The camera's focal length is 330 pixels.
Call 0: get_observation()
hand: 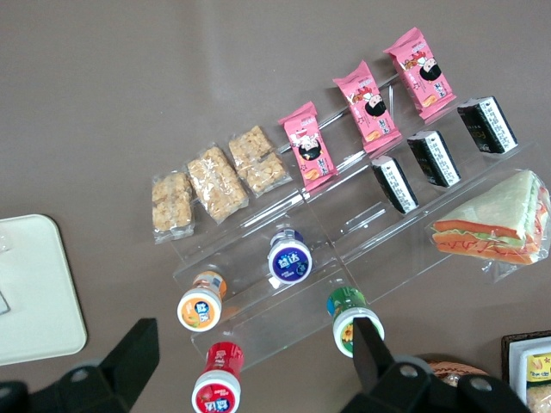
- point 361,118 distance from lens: 49.1 cm
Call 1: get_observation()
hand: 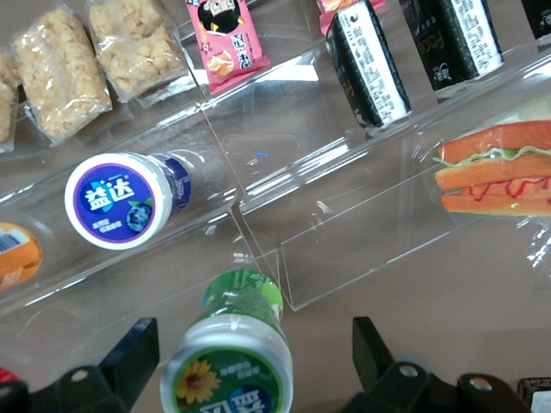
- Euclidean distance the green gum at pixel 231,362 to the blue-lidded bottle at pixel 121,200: 10.8 cm
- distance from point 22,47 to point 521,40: 44.2 cm
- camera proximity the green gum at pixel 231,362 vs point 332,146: the green gum at pixel 231,362
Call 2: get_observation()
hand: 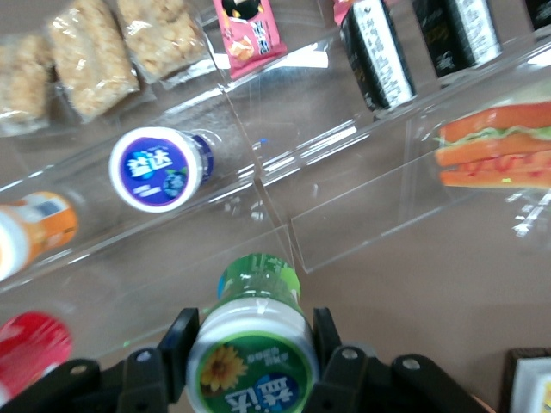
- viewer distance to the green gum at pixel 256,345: 12.5 cm
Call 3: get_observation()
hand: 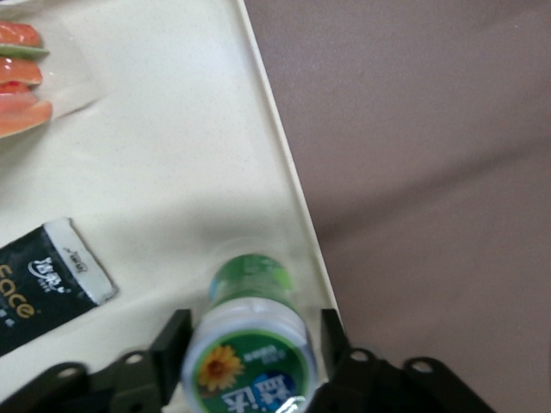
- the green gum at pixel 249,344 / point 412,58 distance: 17.6 cm
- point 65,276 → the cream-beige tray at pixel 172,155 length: 8.8 cm
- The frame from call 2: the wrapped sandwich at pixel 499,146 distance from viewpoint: 18.9 cm
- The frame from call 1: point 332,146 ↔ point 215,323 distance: 24.9 cm
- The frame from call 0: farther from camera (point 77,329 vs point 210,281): point 77,329
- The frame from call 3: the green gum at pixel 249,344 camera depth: 12.8 cm
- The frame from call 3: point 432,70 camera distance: 19.1 cm
